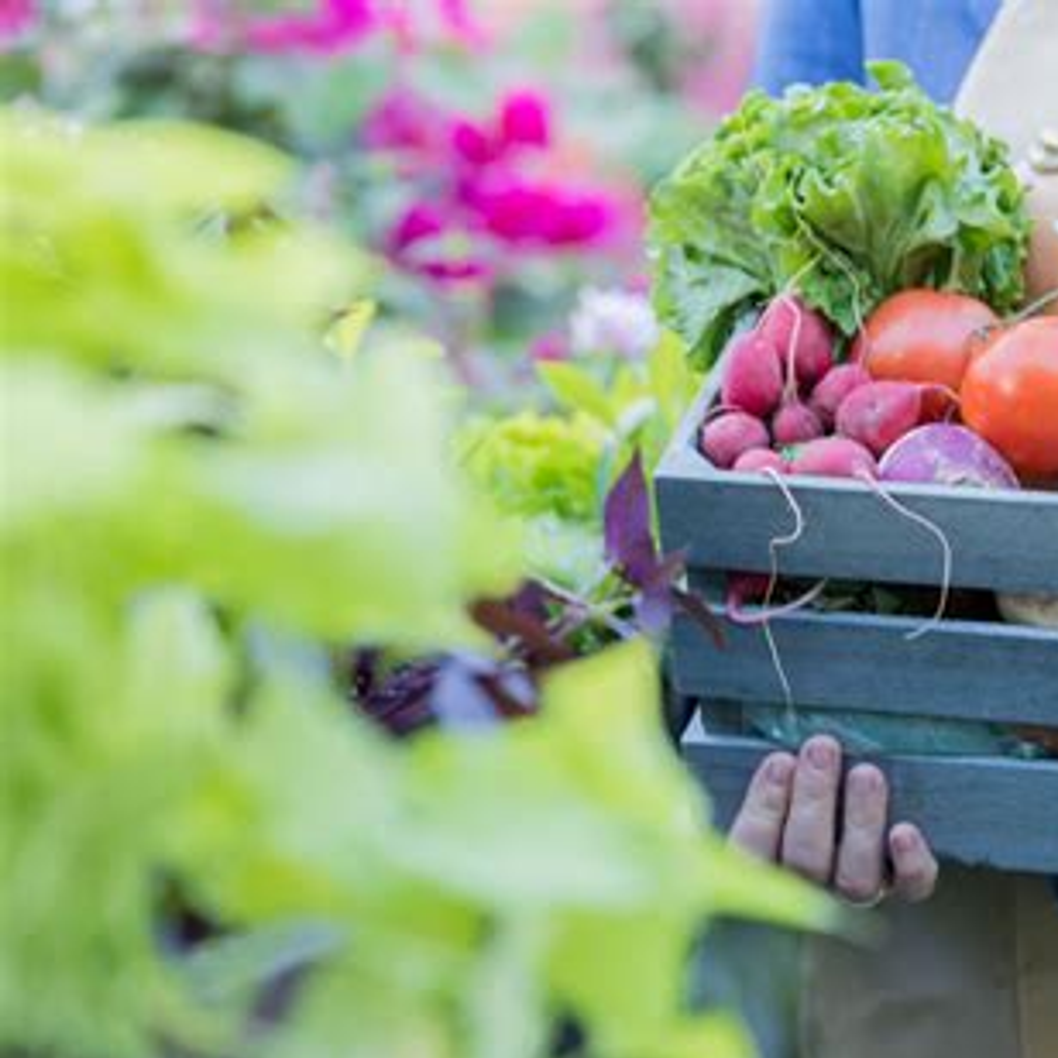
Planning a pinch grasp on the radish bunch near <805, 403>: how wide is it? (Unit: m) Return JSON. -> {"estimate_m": 0.10}
